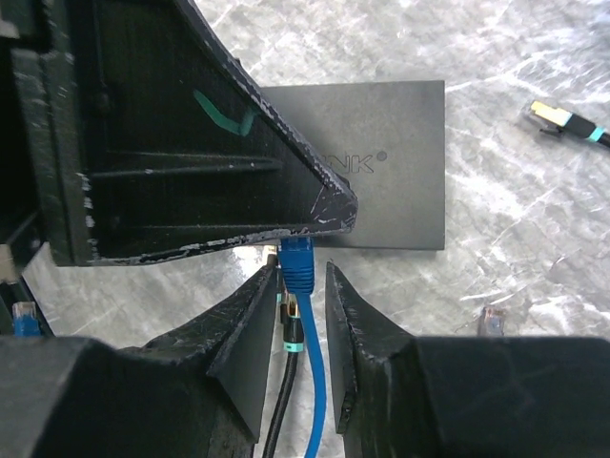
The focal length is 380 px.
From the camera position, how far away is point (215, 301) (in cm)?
25.4

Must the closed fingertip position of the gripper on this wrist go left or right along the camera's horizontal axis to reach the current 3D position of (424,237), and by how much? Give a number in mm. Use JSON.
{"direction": "right", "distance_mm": 69}

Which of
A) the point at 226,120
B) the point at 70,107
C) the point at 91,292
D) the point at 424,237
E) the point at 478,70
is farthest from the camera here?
the point at 91,292

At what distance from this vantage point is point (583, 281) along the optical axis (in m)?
0.221

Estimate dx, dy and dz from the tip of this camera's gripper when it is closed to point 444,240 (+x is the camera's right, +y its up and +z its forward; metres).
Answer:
(0.080, 0.011, 0.062)

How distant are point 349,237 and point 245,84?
13.7 cm

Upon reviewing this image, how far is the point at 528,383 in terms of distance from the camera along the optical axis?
32 mm

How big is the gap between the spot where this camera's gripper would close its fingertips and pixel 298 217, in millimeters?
36

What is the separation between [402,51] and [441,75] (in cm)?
3.1

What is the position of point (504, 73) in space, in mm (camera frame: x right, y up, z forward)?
(123, 98, 238)

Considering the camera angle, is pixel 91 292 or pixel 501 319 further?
pixel 91 292

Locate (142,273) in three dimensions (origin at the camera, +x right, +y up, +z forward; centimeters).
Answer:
(-12.0, -3.3, 26.4)

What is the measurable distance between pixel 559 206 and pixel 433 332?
108 millimetres

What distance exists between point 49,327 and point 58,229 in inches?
9.47

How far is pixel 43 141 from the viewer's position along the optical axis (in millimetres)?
77

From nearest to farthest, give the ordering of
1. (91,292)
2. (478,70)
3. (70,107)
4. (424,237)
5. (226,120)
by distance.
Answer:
(70,107) < (226,120) < (424,237) < (478,70) < (91,292)

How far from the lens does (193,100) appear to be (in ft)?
0.315

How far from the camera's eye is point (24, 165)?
0.079 m

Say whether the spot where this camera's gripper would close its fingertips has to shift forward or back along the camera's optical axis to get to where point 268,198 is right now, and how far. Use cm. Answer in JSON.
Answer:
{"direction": "back", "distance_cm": 3.4}

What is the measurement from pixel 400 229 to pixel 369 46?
5.11 inches

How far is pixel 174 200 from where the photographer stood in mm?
106

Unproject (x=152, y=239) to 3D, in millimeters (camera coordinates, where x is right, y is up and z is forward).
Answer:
(-44, -3, 103)

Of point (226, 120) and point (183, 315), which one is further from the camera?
point (183, 315)

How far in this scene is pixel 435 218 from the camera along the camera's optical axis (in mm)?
213

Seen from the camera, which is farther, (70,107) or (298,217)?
(298,217)

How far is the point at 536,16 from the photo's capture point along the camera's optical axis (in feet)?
0.781

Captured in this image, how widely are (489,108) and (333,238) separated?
0.131 m
